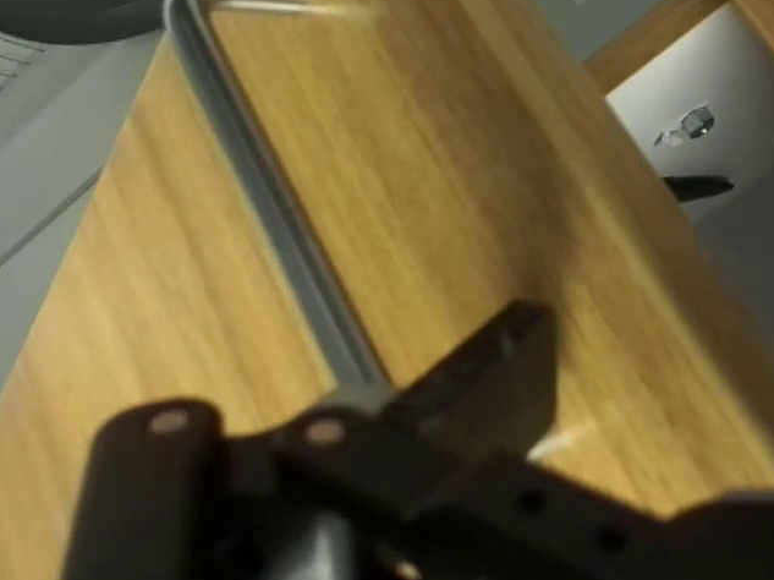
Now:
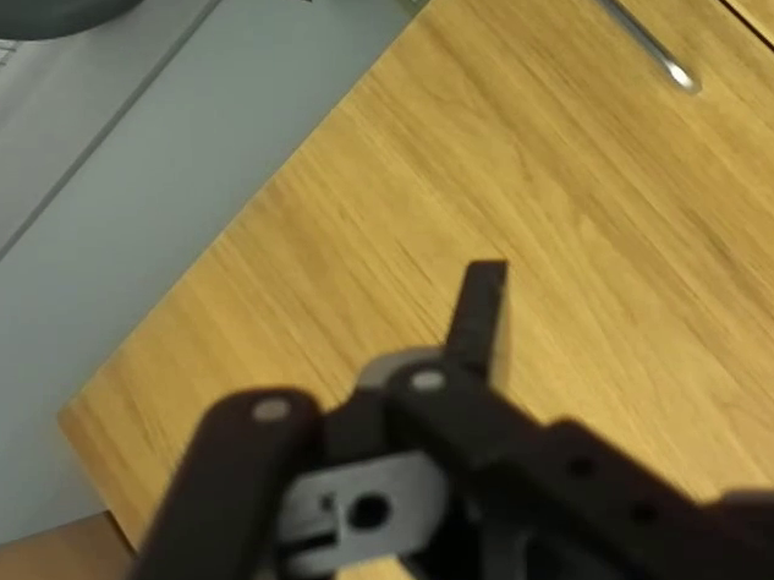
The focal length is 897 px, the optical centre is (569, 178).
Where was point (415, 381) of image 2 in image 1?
on the gripper
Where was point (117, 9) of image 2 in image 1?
[160, 19]
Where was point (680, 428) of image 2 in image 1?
out of view
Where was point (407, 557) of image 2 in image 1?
on the gripper
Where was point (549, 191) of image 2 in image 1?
hidden
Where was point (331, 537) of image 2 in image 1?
on the gripper
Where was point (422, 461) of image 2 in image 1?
on the gripper
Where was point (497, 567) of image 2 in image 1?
on the gripper
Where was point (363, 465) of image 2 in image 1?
on the gripper
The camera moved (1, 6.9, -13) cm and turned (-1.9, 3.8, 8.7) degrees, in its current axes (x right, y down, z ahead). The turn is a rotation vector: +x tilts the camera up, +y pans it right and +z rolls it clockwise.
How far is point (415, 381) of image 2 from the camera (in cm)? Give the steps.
Same point in image 1: it moves with the camera, so can't triangulate
Depth by eye ~ 11.4 cm
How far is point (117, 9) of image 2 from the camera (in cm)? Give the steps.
Same point in image 1: (160, 19)
Lens distortion: small
Without the rotation = (160, 19) rotated by (1.9, -3.8, -8.7) degrees = (61, 53)
Disparity in x = 61 - 117 = -56 px
Pixels from centre = 61 - 569 = -508 px
Depth = (focal length * move right - pixels from centre * move ahead) / disparity = (897 * 1 - (-508) * (-13)) / (-56) = (897 - 6604) / (-56) = -5707 / (-56) = 101.9 cm
